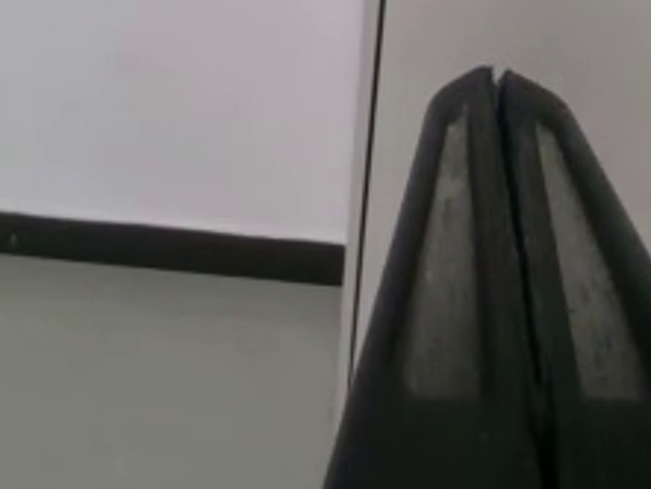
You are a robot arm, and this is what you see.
depth at the surface at column 313, row 263:
1.31 m.
viewer distance to the surface at column 399, row 66:
0.65 m.
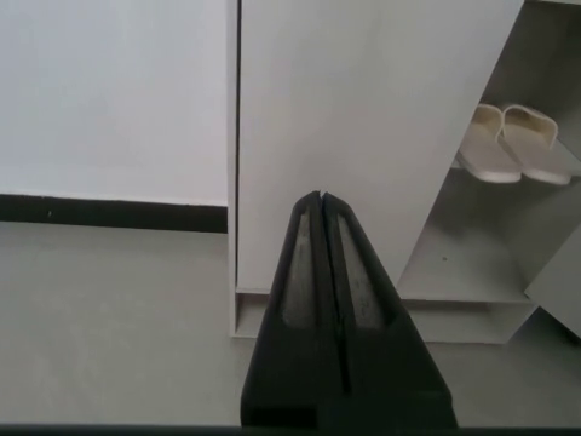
depth at the surface at column 345, row 145:
0.48 m.
viewer distance to the surface at column 561, row 159:
0.62 m.
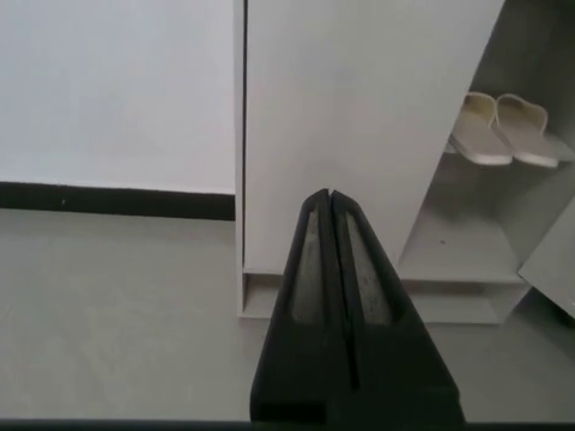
depth at the surface at column 231, row 97:
0.81 m.
viewer distance to the surface at column 527, row 405:
0.73 m.
